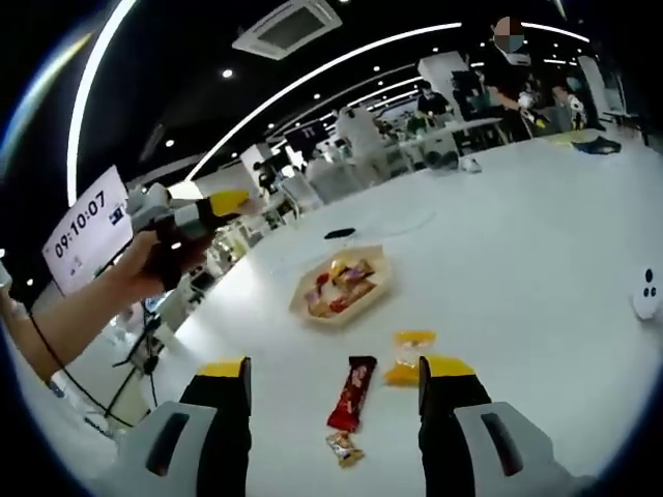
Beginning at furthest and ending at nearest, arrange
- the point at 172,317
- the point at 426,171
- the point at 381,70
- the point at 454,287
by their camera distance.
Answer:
the point at 381,70
the point at 172,317
the point at 426,171
the point at 454,287

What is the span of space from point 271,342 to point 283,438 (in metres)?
0.20

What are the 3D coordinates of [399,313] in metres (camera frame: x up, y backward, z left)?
(-0.081, -0.298, -0.092)

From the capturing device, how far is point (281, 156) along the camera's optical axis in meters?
3.92

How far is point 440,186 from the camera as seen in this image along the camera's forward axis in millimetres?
642

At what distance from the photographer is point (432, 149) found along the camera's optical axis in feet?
7.44

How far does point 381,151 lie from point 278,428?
7.823 ft

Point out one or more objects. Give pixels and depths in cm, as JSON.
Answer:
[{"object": "red bar", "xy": [351, 393], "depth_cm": 20.6}, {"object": "counter", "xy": [518, 228], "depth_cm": 29.3}]

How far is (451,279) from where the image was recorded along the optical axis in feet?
0.98

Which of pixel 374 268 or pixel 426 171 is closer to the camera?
pixel 374 268

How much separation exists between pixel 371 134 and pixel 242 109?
10.064ft

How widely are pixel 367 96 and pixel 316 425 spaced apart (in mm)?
6367

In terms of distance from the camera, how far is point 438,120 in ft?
9.37

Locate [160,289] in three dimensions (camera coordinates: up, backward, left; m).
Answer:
(-0.046, -0.233, 0.245)

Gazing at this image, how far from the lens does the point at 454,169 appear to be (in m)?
0.72

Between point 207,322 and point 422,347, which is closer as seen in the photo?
point 422,347

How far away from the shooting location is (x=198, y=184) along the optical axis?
14.549ft

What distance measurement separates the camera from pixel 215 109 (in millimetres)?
2819
